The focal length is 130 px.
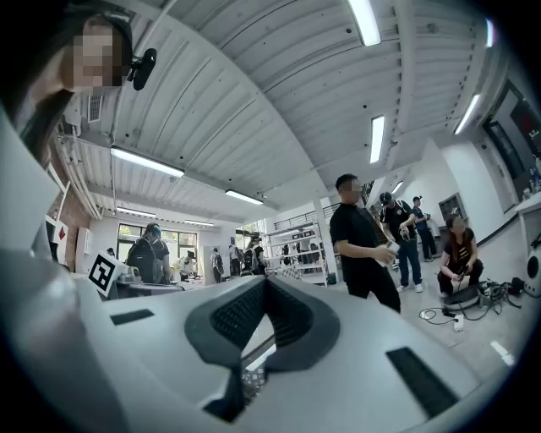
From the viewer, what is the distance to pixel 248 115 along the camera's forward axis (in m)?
1.491

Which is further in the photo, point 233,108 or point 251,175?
point 251,175

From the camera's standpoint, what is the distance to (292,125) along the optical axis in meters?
1.727

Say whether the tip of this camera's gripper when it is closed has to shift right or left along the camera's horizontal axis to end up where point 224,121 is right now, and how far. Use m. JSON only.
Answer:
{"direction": "left", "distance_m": 0.625}

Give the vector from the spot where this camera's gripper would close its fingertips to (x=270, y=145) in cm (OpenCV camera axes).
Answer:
(3.2, -125.4, 198.4)

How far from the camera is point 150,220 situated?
4040 mm

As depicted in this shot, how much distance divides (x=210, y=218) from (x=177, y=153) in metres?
2.965

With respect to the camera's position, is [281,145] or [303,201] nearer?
[281,145]

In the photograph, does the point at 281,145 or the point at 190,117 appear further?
the point at 281,145

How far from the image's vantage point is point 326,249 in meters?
3.481

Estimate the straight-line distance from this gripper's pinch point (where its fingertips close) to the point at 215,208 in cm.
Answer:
446.5

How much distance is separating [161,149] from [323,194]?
13.980 feet

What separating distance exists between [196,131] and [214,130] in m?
0.270

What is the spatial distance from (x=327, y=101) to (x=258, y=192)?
2704 mm

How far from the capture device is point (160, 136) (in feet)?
4.647

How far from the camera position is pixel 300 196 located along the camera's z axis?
4205 mm

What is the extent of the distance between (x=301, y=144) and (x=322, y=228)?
2.545 m

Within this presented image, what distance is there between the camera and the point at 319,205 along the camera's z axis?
3878 millimetres

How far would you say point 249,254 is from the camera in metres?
2.278

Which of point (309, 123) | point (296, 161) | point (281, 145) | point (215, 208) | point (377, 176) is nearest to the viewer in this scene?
point (309, 123)

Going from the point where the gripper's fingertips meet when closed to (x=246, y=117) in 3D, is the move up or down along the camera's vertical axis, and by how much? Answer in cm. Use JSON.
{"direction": "up", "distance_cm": 139.6}

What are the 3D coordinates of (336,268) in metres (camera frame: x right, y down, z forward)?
(1.891, 1.553, 3.229)

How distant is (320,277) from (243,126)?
3.869 meters

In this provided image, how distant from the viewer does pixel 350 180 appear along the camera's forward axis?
988mm

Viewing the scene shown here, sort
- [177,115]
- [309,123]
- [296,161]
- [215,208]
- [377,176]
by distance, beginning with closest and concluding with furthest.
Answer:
[177,115] < [309,123] < [296,161] < [377,176] < [215,208]

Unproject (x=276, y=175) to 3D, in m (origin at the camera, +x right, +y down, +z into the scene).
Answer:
(0.174, -0.919, 2.963)

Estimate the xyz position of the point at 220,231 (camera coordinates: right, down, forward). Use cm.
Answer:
(-230.4, 81.0, 570.9)
